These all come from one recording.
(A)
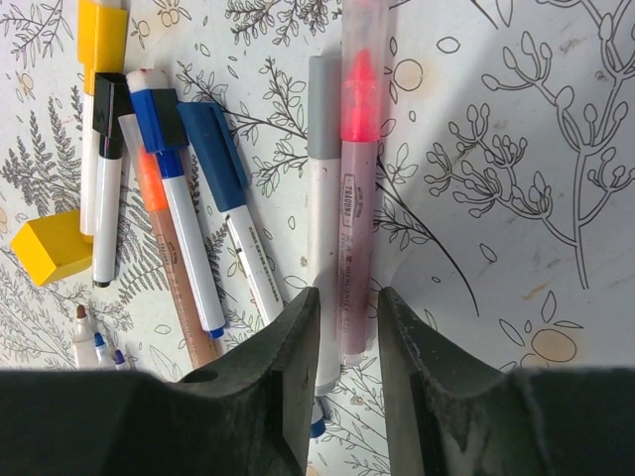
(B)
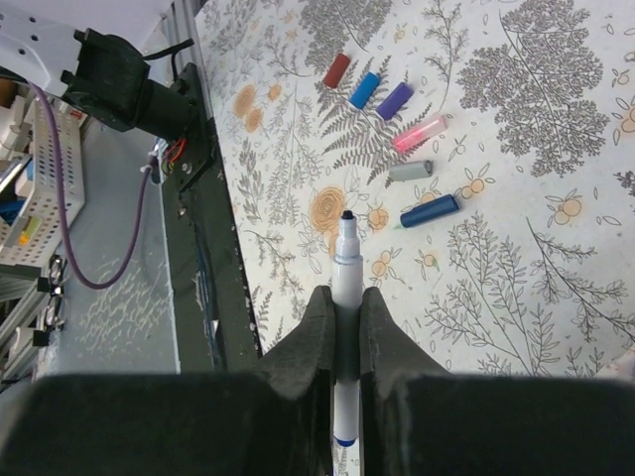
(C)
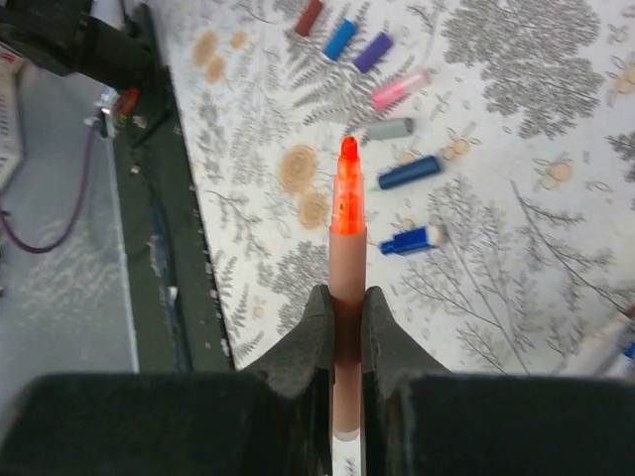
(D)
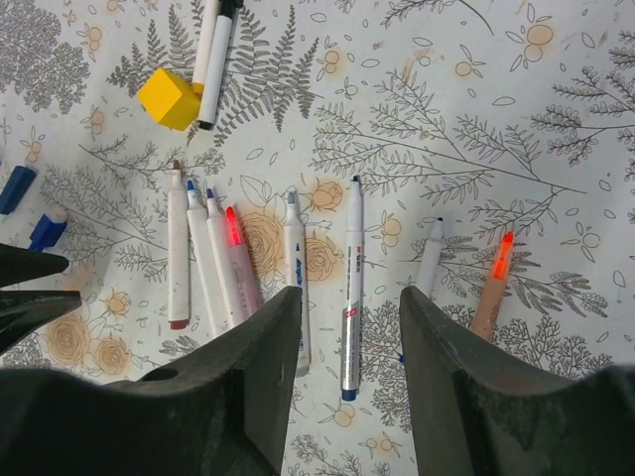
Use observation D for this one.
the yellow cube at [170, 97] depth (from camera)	0.271 m
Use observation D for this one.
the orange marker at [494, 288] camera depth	0.221 m
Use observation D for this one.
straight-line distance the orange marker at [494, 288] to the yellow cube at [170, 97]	0.221 m
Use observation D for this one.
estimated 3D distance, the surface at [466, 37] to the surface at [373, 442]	0.243 m
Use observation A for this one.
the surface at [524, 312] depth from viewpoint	0.129 m
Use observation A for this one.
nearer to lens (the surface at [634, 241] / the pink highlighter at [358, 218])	the surface at [634, 241]
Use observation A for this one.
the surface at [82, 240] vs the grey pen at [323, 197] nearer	the grey pen at [323, 197]
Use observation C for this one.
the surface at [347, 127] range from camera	0.321 m
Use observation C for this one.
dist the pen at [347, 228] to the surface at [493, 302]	0.150 m
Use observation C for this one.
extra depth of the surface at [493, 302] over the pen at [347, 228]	0.114 m
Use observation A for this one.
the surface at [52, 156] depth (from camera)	0.223 m
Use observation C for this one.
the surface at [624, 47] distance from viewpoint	0.213 m
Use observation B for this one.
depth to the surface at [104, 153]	0.807 m
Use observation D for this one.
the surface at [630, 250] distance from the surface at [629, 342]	0.048 m
